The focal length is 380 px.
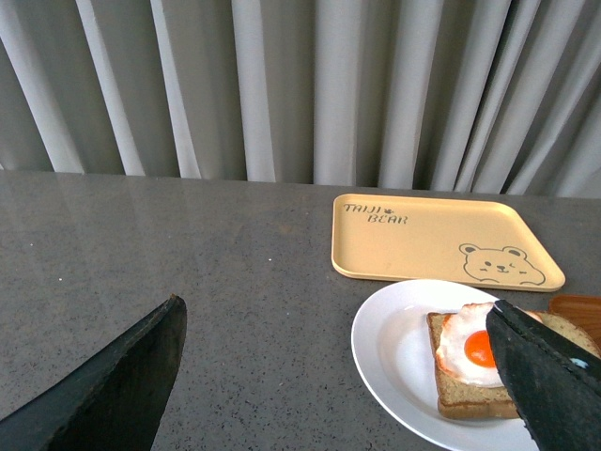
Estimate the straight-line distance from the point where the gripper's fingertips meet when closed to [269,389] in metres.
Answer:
0.284

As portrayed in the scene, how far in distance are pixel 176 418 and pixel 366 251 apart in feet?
1.065

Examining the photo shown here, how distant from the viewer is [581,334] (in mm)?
319

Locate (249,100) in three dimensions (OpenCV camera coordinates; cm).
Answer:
(-8.6, -22.1, 63.5)

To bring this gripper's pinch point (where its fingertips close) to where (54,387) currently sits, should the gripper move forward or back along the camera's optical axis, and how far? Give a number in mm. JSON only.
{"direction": "back", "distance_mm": 35}

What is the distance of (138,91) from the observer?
673 millimetres

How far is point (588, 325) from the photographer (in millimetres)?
418

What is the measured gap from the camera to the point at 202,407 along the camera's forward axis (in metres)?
0.335

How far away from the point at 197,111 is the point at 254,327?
0.422 m

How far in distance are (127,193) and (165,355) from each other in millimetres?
690

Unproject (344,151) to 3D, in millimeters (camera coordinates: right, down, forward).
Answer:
(79, -142, 673)

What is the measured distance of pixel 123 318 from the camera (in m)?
0.430

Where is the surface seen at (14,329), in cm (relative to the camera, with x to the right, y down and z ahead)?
(-32.1, 11.1, 41.7)

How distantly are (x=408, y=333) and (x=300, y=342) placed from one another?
118mm

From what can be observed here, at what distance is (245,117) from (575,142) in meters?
0.580

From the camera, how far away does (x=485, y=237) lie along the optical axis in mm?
573

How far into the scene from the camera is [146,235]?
1.903ft

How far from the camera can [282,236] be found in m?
0.578

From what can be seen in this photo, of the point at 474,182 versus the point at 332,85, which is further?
the point at 474,182

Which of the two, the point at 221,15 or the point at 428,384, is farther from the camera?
the point at 221,15

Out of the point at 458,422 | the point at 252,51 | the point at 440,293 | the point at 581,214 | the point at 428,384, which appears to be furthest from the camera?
the point at 581,214

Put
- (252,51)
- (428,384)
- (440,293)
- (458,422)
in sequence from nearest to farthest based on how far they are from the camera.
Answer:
(458,422), (428,384), (440,293), (252,51)

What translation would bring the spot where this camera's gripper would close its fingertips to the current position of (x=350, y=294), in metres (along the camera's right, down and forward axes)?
(0.054, 0.058, 0.365)

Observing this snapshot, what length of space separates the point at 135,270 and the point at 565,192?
0.755 metres

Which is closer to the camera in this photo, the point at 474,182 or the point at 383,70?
the point at 383,70

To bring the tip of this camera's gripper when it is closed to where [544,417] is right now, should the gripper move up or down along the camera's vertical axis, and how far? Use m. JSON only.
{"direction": "down", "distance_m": 0.019}

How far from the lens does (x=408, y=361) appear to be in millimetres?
380
